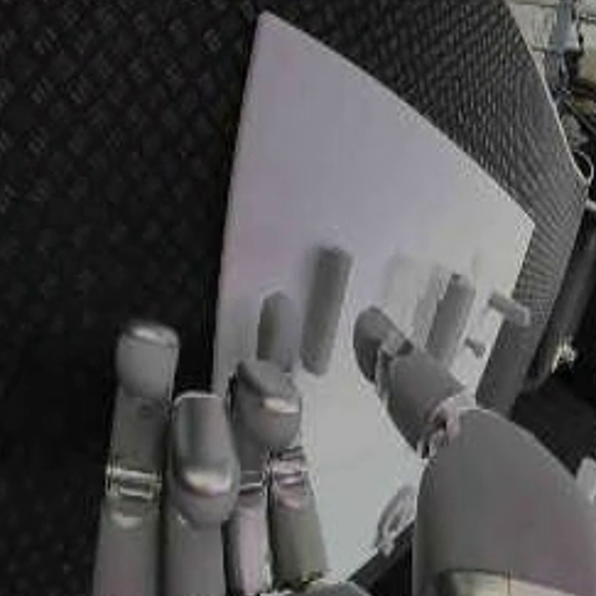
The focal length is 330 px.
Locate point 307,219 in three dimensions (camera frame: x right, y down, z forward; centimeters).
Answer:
(0.4, -2.8, 14.7)

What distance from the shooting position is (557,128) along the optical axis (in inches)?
12.64

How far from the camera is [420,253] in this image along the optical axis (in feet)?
0.681

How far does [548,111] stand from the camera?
29.0cm

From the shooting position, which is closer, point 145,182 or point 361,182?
point 145,182

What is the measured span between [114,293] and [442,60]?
19.3 centimetres

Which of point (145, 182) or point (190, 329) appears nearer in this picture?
point (145, 182)

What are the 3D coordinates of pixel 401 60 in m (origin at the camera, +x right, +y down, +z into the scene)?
(0.049, -0.100, 0.152)

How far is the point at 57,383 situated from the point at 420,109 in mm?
202

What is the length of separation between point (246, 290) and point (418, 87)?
5.05 inches

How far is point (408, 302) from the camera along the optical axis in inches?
7.93

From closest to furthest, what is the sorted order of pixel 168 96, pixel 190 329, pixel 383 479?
pixel 168 96
pixel 190 329
pixel 383 479

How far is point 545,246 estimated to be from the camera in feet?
1.387

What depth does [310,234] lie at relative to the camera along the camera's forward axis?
0.151 m

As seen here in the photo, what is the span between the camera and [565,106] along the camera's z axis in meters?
0.868

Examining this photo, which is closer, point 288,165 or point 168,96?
point 168,96

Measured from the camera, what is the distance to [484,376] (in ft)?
1.337

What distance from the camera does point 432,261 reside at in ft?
0.719

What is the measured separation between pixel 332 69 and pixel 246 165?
5.1 centimetres

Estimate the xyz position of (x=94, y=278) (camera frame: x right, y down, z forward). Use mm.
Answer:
(-71, -9, 105)

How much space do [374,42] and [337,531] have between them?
11.56 inches

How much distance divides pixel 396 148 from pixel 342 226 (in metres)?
0.047

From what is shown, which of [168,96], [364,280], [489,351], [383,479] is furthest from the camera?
[489,351]
